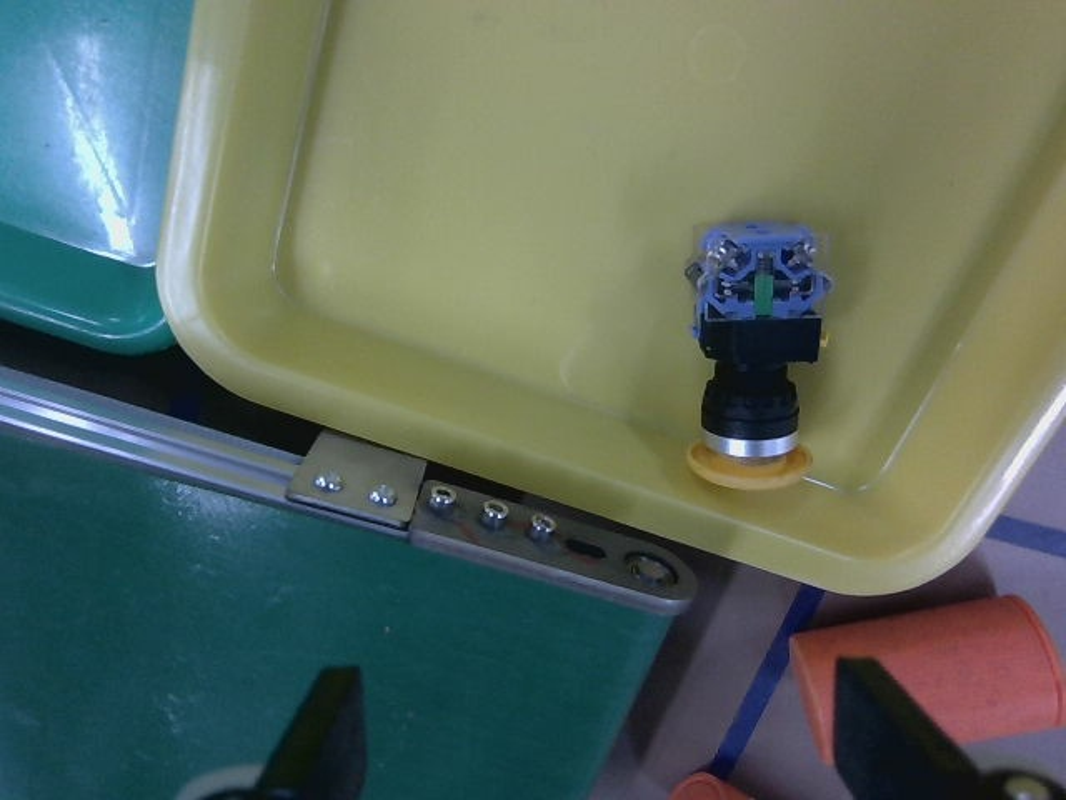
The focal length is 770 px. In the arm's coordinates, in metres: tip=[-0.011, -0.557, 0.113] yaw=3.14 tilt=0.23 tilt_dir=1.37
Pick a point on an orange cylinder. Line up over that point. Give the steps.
Orange cylinder: pixel (978, 665)
Where the gripper would land: (587, 516)
Gap right in the picture ~ 0.133 m
Gap up in the picture ~ -0.067 m
Picture right, in the arm's axes = (cos(yaw), sin(yaw)) = (cos(3.14), sin(3.14)) = (-1.000, 0.002)
Picture up, in the arm's axes = (-sin(yaw), cos(yaw)) = (-0.002, -1.000)
Move = gap right * picture right + gap up * picture up = 0.133 * (-1.000, 0.002) + (-0.067) * (-0.002, -1.000) = (-0.133, 0.067) m
Goal = tip + move = (-0.011, -0.557) + (-0.133, 0.067) = (-0.144, -0.490) m
Length of the move = sqrt((-0.133)**2 + 0.067**2) = 0.149 m
Lined up to begin with (within 0.02 m)? 0.149 >= 0.02, so no
